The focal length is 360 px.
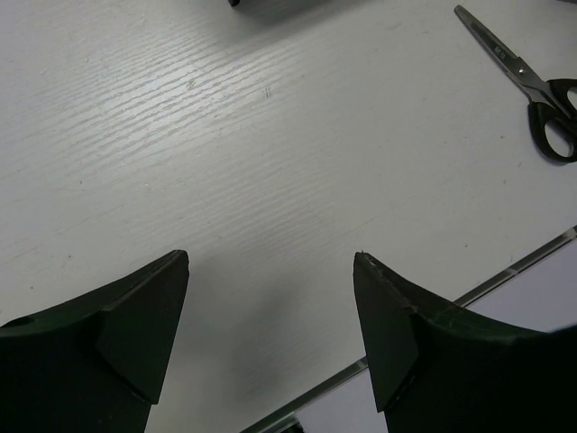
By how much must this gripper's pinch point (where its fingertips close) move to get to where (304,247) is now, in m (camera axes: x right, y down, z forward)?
(0.021, 0.002, 0.098)

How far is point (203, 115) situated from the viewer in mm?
222

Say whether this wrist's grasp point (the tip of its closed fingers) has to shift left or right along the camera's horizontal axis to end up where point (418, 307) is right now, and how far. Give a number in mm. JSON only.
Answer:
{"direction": "right", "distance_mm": 39}

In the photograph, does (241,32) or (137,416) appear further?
(241,32)

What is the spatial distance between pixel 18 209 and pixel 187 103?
0.384 ft

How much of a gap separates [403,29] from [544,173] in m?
0.167

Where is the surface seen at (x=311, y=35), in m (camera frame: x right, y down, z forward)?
(0.020, -0.122, 0.233)

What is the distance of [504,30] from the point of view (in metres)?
0.266

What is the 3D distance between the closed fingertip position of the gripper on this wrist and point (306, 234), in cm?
10.0

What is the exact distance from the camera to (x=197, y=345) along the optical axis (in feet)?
0.778

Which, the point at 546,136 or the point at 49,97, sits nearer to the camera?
the point at 49,97

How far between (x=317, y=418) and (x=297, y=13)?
0.931 ft

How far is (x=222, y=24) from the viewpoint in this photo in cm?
21.9

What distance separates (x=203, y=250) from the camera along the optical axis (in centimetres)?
23.1

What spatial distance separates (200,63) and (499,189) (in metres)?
0.243

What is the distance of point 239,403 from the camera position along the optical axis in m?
0.249

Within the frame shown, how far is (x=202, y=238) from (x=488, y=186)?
0.223 metres

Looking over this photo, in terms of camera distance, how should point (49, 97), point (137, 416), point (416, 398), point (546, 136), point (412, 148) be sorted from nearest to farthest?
point (416, 398), point (137, 416), point (49, 97), point (412, 148), point (546, 136)

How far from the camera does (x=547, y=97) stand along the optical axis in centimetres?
27.7

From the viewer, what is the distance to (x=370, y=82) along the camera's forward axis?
0.805ft

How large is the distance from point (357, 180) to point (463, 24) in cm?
14.1

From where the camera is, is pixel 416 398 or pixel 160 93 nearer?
pixel 416 398

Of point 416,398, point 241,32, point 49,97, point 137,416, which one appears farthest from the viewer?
point 241,32

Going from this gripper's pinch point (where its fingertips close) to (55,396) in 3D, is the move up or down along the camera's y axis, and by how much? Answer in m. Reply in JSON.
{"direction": "down", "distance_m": 0.017}

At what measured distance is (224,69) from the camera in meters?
0.222

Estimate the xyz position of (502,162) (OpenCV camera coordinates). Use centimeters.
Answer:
(17.5, -4.5, 27.8)

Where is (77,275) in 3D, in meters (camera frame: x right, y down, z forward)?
(-0.125, 0.034, 0.215)
